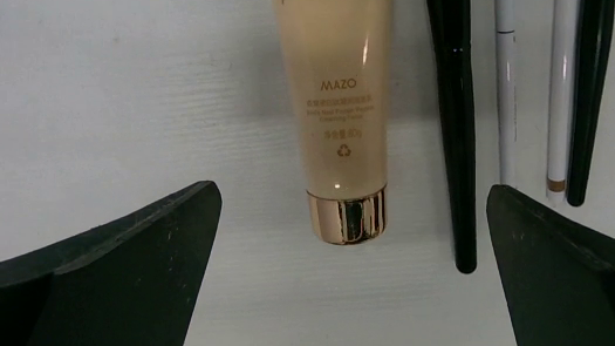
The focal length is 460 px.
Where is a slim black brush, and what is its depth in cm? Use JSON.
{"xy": [598, 27], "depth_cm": 18.1}
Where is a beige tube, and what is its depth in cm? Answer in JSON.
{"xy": [330, 51], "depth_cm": 16.2}
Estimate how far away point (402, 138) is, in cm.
20.3
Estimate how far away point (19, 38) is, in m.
0.174
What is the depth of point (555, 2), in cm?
18.3
